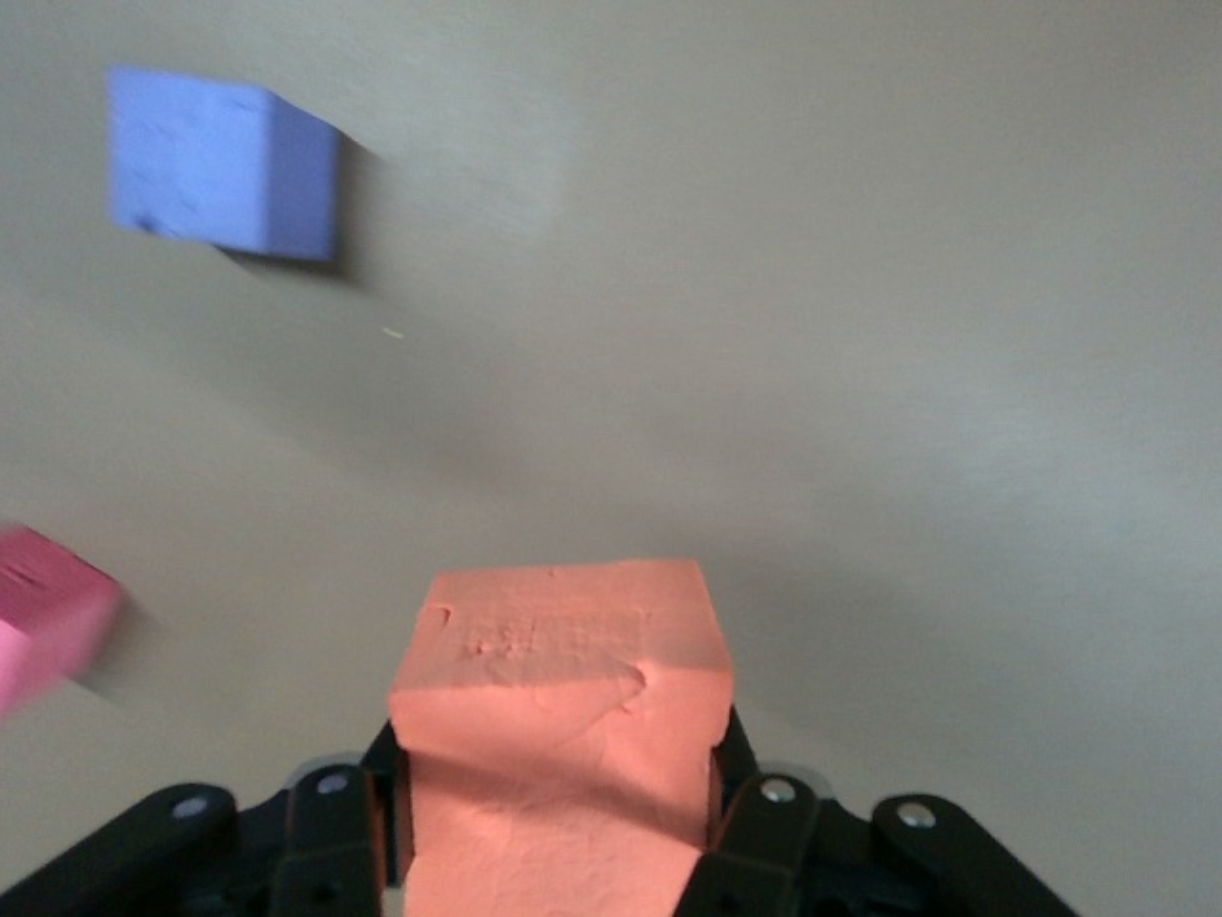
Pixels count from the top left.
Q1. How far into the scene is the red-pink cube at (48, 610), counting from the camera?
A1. 0.349m.

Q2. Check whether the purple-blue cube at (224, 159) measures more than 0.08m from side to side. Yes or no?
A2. No.

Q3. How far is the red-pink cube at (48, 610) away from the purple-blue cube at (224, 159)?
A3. 0.233m.

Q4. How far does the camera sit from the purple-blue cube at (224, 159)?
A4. 0.277m.

